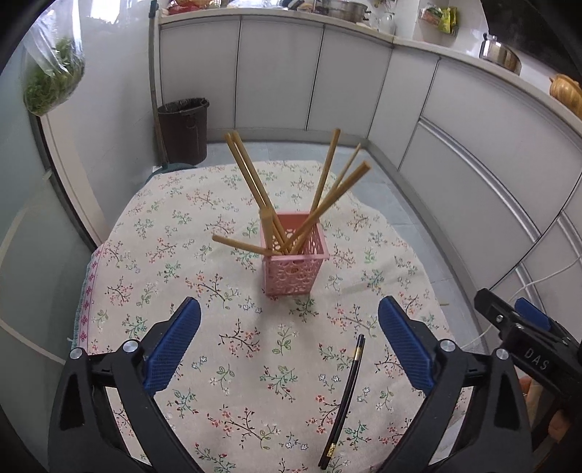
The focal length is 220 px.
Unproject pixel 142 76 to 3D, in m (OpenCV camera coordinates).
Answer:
(-0.621, -0.674, 0.592)

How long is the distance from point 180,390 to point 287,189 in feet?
1.39

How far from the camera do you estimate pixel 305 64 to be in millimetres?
879

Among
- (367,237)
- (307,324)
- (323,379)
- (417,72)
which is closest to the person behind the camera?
(323,379)

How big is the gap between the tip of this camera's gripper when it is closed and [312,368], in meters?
0.18

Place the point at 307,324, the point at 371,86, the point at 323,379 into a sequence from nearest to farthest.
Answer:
the point at 323,379 → the point at 307,324 → the point at 371,86

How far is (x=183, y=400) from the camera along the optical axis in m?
0.20

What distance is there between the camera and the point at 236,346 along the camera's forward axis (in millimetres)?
263

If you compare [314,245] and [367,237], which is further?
[367,237]

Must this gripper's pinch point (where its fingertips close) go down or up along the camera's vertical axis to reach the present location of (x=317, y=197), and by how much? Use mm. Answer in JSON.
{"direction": "up", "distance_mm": 87}

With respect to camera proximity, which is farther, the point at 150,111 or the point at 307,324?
the point at 150,111

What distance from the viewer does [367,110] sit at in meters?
1.12

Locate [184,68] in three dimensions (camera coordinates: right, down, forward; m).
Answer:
(-0.521, -0.830, 0.773)

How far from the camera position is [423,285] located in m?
0.36

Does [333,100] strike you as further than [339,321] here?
Yes

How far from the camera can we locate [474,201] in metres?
0.59

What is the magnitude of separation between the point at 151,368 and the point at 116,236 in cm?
41.1

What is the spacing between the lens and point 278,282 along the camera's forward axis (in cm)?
29.6

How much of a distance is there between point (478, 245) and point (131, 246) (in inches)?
38.56

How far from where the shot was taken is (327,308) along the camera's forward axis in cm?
31.3

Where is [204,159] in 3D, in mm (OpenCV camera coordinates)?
(-434, -400, 1030)

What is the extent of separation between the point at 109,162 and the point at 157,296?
1.824 feet

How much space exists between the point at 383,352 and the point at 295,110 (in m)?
1.19

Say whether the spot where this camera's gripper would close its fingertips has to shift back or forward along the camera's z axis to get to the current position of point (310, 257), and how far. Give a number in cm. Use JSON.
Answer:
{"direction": "forward", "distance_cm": 12.1}

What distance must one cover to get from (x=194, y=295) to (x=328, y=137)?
1230 millimetres

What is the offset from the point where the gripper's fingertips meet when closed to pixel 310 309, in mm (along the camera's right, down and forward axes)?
(28, 68, 181)

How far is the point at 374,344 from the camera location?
282mm
